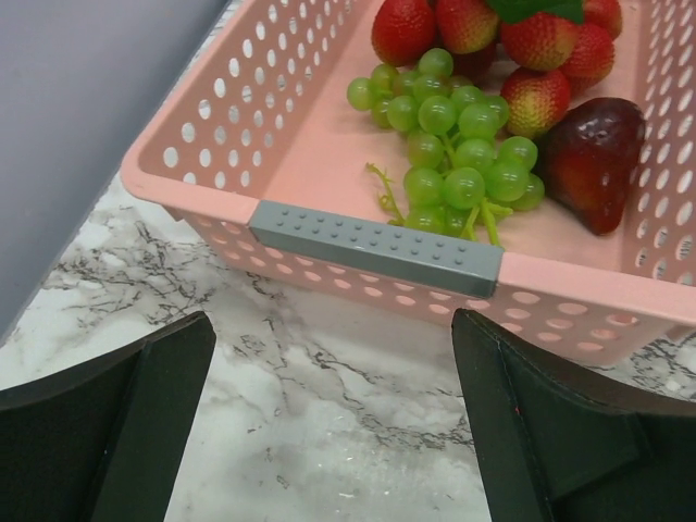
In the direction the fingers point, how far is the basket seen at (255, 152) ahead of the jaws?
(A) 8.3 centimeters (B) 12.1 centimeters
B
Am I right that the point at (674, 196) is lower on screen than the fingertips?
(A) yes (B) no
B
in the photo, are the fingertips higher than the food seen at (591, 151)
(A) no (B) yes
A
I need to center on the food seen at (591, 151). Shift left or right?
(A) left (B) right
B
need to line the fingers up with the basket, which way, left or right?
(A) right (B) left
B
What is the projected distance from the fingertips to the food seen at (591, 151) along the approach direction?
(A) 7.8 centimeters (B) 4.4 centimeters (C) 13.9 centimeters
A
